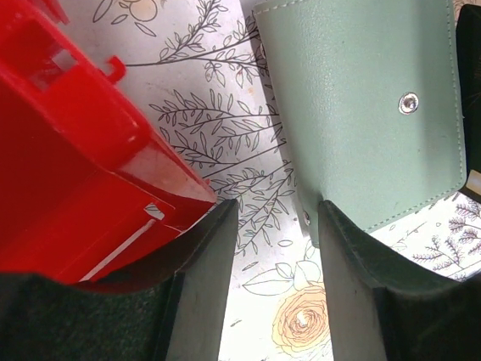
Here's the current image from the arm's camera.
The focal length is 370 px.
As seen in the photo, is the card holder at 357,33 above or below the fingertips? above
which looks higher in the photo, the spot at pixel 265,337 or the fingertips the fingertips
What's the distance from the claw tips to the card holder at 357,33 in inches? 2.9in
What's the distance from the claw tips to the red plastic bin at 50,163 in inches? 3.2in
